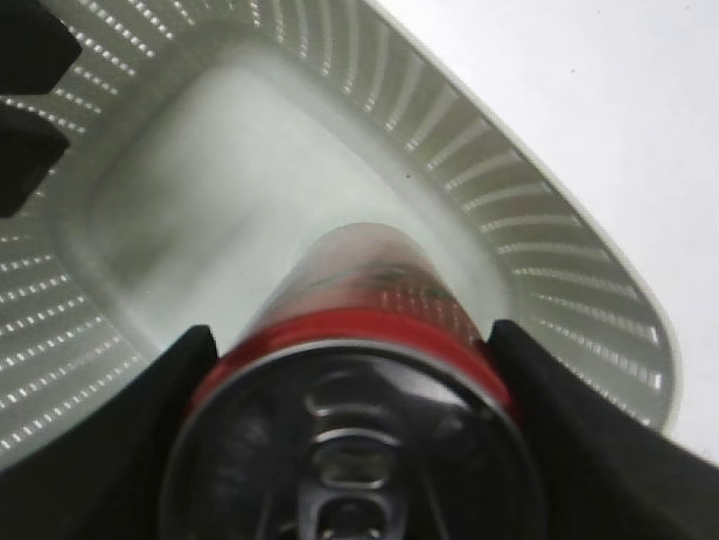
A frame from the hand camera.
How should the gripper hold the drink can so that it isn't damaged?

Grip it gently around its sides, without squeezing hard enough to dent the thin metal.

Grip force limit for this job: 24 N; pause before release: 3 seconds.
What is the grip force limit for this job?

24 N

I'd like to know which is nearer the camera: point (172,11) or point (405,405).

point (405,405)

Can you tell how far the basket floor at (206,215) is from the camera? Report lengths in cm.

26.5

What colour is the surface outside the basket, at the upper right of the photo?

White or very pale grey

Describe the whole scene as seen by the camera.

A drink can with a pull tab is close to the camera, held between dark gripper fingers. Below it is a pale basket with rows of slots in its sides, resting on a light surface. More dark, angular parts stick in at the upper left edge.

i need the depth for point (60,230)
Report lengths in cm.

25.5

